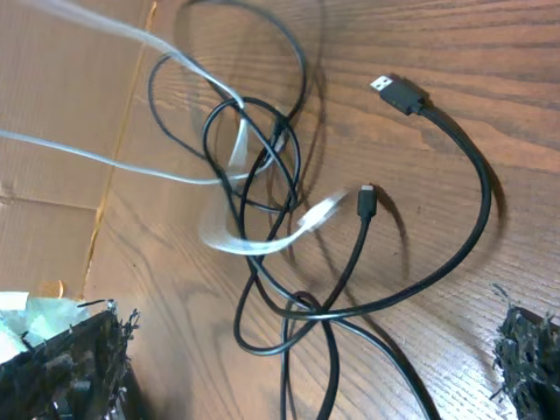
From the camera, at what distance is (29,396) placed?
0.069 meters

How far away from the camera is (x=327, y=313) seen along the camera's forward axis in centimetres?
25.2

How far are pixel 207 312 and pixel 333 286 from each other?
19.1 cm

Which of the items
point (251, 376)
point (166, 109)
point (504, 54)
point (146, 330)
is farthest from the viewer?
point (166, 109)

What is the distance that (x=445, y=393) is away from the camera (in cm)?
19.3

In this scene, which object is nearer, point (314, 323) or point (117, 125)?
point (314, 323)

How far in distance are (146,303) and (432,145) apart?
1.558 ft

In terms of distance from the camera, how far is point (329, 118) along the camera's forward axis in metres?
0.302

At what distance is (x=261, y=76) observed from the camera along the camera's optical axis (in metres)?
0.401

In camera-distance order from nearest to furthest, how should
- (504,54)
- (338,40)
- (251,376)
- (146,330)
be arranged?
1. (504,54)
2. (338,40)
3. (251,376)
4. (146,330)

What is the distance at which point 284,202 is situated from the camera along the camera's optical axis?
33.3 centimetres

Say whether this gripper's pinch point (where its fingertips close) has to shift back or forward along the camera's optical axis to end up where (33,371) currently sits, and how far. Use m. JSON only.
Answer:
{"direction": "back", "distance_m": 0.023}

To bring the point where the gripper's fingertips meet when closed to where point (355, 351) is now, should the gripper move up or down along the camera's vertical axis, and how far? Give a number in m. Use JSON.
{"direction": "down", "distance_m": 0.058}

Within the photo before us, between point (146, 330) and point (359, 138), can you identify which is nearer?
point (359, 138)

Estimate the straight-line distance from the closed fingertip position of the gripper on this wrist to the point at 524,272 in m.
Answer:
0.135

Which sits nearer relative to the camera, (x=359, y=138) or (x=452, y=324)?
(x=452, y=324)

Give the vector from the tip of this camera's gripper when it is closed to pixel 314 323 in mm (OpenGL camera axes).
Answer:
(20, -48, -179)

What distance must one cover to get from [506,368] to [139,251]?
606mm

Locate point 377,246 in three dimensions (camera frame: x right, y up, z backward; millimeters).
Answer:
(64, -24, -244)

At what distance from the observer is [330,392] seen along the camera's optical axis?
25.4cm

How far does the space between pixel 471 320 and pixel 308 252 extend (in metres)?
0.135

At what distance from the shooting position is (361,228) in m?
0.250

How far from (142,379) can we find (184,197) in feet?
0.839

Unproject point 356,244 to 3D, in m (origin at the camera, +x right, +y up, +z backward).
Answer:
(0.051, -0.023, -0.251)

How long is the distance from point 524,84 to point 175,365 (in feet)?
1.440

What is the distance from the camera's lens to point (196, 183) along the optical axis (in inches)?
19.14

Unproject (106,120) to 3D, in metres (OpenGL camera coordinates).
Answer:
(-0.370, 0.192, -0.829)
